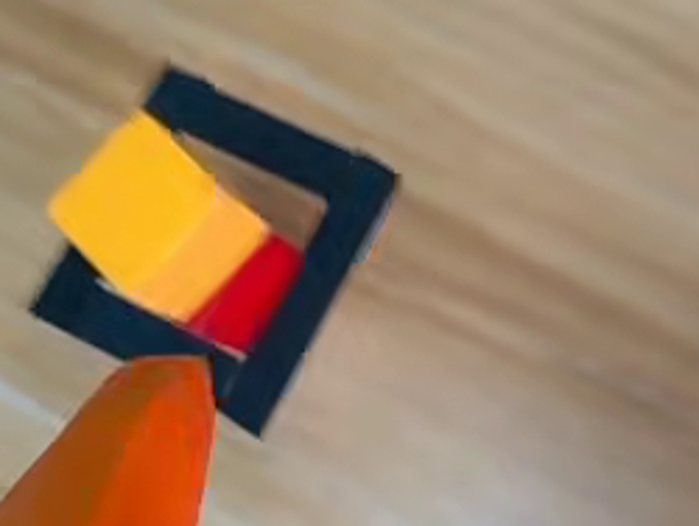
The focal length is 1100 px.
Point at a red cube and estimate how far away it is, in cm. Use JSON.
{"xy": [255, 300], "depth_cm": 36.1}
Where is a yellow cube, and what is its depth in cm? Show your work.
Position in the image: (152, 211)
Edge pixels: (90, 161), (222, 286)
Size in the image = sqrt((222 - 90)^2 + (286 - 161)^2) = 182 px
Physical size: about 5.1 cm
Depth = focal length * physical size / size in the image = 1100 * 5.1 / 182 = 30.8 cm
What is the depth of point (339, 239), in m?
0.378
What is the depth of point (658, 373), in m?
0.353
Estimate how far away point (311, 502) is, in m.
0.364
